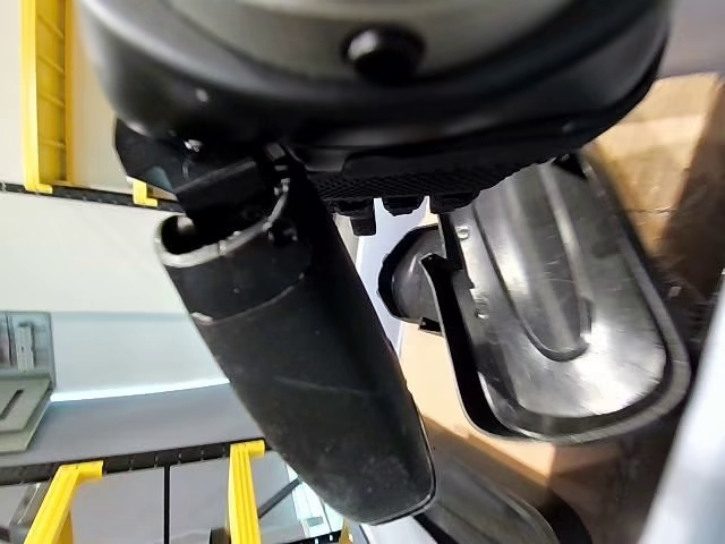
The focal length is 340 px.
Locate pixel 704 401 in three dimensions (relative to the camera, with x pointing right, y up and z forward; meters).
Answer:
(0.152, -0.052, 0.149)

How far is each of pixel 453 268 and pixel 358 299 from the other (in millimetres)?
236

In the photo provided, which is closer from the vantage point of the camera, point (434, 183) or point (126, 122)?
point (126, 122)

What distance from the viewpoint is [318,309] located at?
0.065m

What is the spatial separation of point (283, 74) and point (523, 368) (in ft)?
0.808

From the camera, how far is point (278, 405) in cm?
7.3

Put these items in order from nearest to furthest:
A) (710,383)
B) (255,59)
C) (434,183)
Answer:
1. (255,59)
2. (434,183)
3. (710,383)

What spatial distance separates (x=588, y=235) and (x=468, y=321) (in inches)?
4.02

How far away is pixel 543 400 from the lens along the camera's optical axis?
22.6cm

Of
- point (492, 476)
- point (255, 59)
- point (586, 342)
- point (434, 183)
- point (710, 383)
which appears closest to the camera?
point (255, 59)

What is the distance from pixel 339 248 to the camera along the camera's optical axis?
2.70 inches

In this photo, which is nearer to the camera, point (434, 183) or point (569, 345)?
point (434, 183)

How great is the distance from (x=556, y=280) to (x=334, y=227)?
0.211 metres

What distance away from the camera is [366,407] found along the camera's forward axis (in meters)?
0.076

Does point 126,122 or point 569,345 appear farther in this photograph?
point 569,345

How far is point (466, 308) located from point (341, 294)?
0.754ft

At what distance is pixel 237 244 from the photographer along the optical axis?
2.27 inches

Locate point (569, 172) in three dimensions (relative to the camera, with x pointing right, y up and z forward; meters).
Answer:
(0.142, 0.076, 0.234)

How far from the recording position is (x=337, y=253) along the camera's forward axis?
0.068 metres

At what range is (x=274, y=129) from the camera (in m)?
0.053

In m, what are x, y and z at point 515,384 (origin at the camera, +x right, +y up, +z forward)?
(0.110, -0.071, 0.241)

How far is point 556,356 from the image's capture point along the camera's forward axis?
0.225 meters

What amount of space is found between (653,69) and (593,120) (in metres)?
0.012
